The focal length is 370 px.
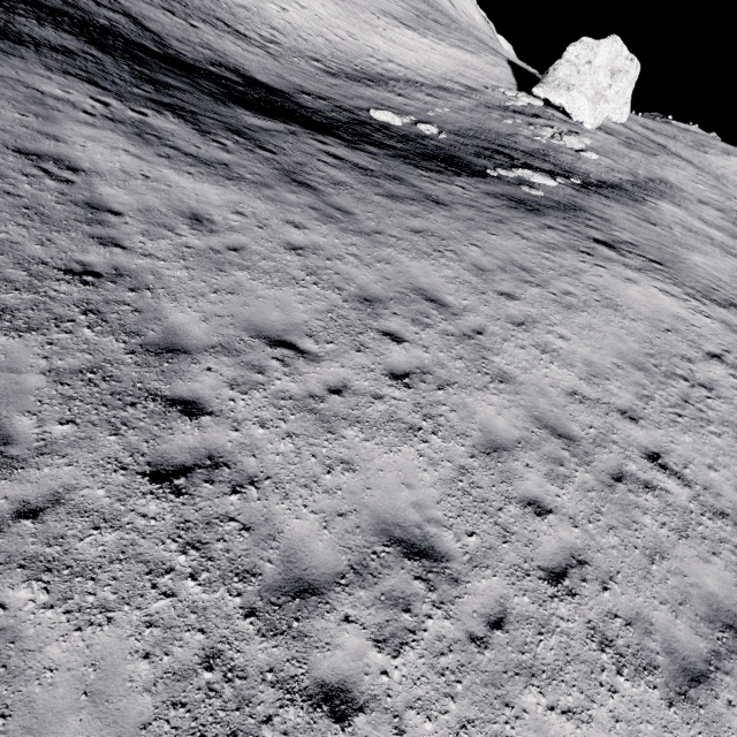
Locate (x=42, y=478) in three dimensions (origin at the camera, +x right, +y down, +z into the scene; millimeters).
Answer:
(-3834, 1292, 4328)

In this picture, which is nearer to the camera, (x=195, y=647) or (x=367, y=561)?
(x=195, y=647)

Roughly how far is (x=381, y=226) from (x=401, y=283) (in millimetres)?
2635

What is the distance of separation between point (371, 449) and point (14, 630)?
14.5ft

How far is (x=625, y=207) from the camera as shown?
19.6m

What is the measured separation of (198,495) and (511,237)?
1218 centimetres

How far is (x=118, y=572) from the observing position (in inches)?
159

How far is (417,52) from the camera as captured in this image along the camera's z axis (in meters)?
36.8

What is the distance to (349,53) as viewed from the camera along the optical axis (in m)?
31.5

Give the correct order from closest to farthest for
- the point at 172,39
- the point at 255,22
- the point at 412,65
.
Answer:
the point at 172,39 → the point at 255,22 → the point at 412,65

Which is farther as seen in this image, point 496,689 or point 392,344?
point 392,344

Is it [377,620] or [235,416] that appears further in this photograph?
[235,416]

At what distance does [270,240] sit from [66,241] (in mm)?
3806

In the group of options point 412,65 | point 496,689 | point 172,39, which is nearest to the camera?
point 496,689

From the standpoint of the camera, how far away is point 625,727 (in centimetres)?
476

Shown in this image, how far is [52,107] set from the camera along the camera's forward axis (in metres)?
9.53

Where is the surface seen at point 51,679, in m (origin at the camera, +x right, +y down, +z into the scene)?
(-2.94, 2.89, 3.42)

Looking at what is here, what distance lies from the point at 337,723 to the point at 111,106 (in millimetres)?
14926

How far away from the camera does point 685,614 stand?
237 inches

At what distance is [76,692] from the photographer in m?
3.42

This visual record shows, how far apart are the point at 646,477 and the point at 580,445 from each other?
1505 mm

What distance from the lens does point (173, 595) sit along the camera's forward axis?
409 centimetres

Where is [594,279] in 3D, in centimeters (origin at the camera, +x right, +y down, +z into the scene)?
(748, -295, 1219)
